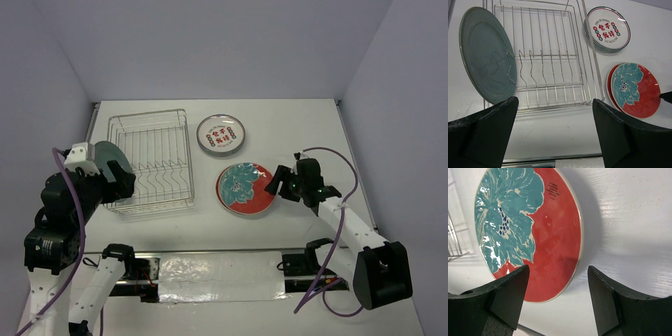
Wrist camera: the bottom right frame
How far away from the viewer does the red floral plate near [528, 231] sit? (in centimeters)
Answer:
21 cm.
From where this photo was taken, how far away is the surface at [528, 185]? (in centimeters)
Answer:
19 cm.
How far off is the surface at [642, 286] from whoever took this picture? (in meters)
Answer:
0.17 m.
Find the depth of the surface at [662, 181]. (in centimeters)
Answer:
14 cm.
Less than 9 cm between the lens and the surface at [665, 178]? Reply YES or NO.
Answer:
NO.
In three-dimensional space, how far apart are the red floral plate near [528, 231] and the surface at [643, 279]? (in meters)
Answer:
0.17 m.
